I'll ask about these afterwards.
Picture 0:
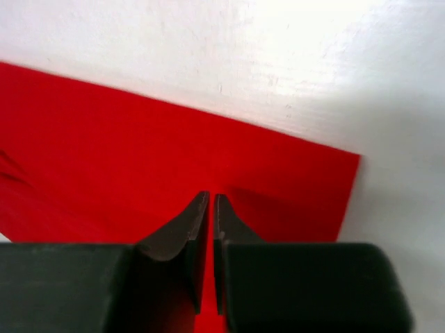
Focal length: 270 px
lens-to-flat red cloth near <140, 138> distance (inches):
7.8
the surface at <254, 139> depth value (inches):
6.1
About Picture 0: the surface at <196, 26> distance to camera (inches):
6.0
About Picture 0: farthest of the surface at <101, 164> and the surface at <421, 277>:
surface at <101, 164>
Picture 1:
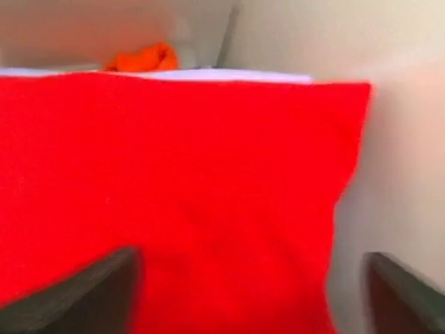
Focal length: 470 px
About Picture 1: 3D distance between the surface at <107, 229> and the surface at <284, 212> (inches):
2.7
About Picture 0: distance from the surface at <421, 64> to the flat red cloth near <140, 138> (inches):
6.6
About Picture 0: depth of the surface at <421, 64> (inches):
4.4
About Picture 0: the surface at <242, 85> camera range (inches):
6.0
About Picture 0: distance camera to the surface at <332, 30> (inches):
4.8
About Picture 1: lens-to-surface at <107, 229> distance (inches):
7.1
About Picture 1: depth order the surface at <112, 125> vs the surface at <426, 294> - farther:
surface at <112, 125>
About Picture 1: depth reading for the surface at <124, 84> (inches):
7.3
